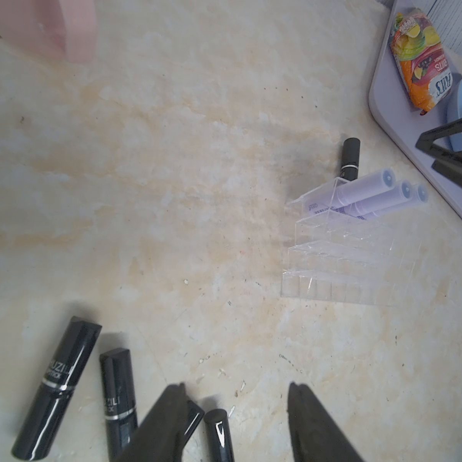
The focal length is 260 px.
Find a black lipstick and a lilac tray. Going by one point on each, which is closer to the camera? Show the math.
Black lipstick: pixel (37, 434), depth ≈ 15.1 cm
Lilac tray: pixel (394, 111), depth ≈ 39.4 cm
Comparison: 15.1 < 39.4
Closer to the camera: black lipstick
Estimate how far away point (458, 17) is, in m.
0.48
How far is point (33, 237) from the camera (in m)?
0.17
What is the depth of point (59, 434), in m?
0.17
